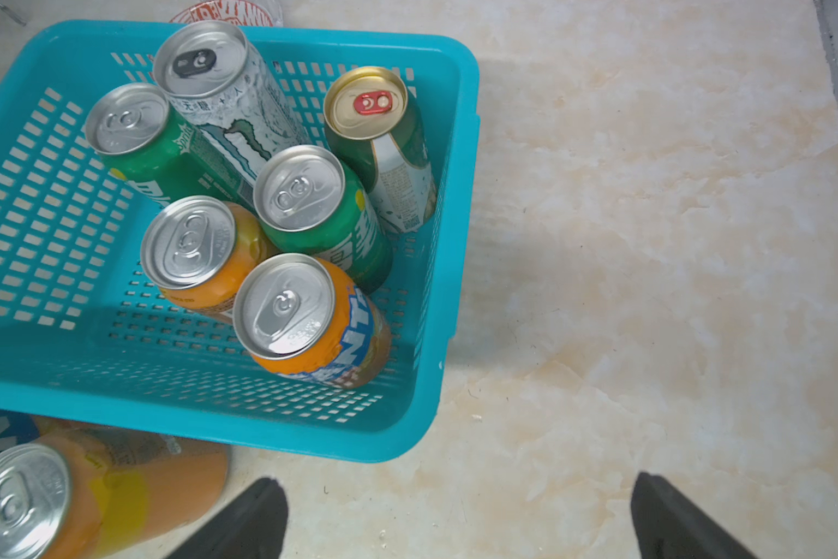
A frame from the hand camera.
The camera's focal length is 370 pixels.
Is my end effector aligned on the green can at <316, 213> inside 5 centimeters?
No

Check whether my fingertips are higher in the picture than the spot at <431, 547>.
Yes.

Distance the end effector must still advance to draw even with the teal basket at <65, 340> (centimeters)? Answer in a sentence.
Looking down the gripper's axis, the fingertips are behind the teal basket at <65, 340> by 17.0 centimeters.

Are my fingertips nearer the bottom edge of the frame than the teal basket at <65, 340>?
Yes.

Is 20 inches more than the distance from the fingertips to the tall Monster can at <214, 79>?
Yes

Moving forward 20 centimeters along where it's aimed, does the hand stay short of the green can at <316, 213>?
No

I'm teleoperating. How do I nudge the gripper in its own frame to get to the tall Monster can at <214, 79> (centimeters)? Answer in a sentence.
The TCP reaches the tall Monster can at <214, 79> after a tool-frame translation of 13.5 centimeters to the left, 8.6 centimeters up and 15.7 centimeters forward.

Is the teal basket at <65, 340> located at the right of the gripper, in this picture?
No

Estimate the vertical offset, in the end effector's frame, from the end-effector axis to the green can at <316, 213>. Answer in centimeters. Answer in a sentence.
The TCP, moving up or down in the gripper's frame to center on the green can at <316, 213>, needs to go 2.3 centimeters up.

